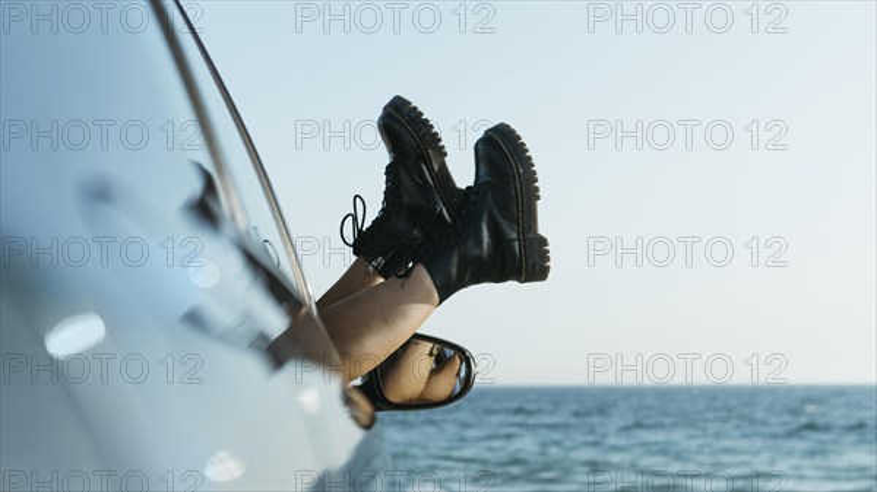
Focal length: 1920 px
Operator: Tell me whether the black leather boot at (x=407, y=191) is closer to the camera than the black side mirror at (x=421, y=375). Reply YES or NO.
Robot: NO
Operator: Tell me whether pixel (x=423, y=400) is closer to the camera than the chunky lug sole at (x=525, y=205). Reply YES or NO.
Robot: YES
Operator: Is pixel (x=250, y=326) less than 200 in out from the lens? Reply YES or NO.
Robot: YES
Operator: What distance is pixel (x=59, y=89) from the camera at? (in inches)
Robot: about 79.1 in
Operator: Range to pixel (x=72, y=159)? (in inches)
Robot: about 78.5 in
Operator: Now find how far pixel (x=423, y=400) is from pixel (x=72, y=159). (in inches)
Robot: about 37.6 in
